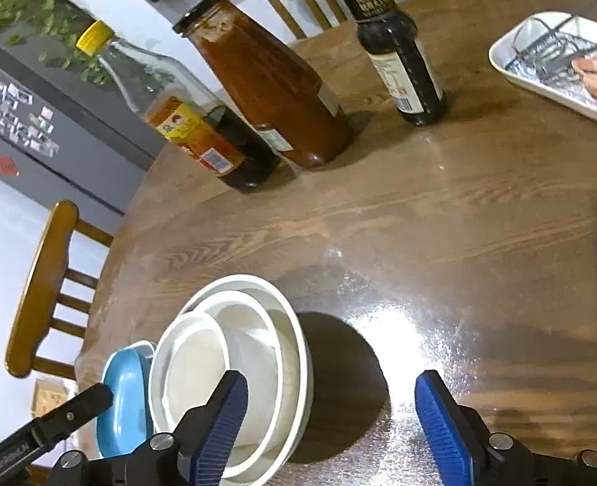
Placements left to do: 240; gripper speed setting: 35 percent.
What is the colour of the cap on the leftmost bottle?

Bright yellow

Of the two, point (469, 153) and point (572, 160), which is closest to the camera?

The nearer to the camera, of point (469, 153) and point (572, 160), is point (572, 160).

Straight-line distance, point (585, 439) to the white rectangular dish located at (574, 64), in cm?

The 3D distance between point (585, 439) and the white rectangular dish located at (574, 64) comes to 26.4 centimeters.

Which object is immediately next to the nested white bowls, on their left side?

A blue dish is next to the nested white bowls, on their left side.

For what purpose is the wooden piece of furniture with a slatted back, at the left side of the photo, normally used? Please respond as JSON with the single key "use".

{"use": "sitting"}

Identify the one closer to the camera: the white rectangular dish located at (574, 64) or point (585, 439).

Comparing the white rectangular dish located at (574, 64) and point (585, 439), the smaller distance from the camera belongs to point (585, 439).

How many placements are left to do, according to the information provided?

There are 240 placements left to do.

